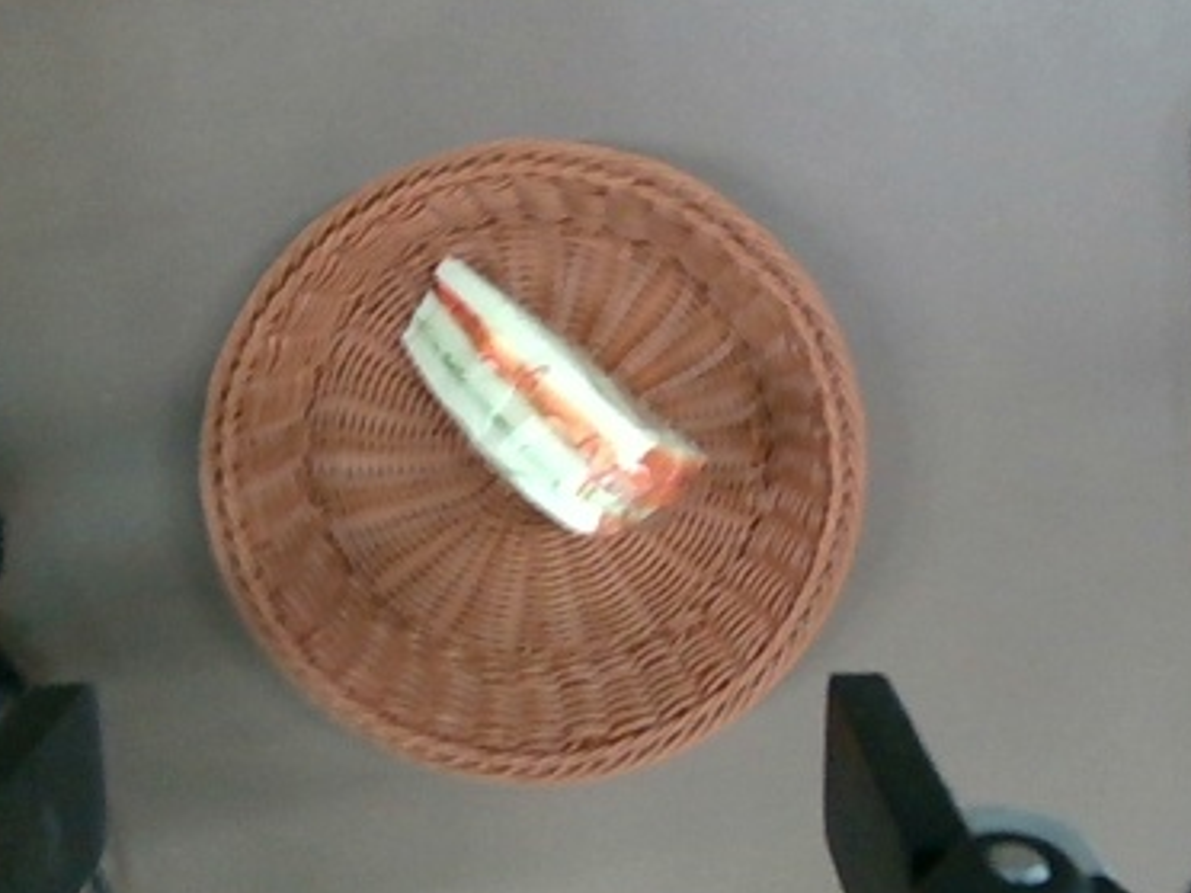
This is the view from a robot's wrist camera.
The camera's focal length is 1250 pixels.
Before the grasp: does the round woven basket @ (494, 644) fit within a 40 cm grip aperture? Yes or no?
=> Yes.
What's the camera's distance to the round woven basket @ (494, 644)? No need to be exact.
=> ~0.61 m.
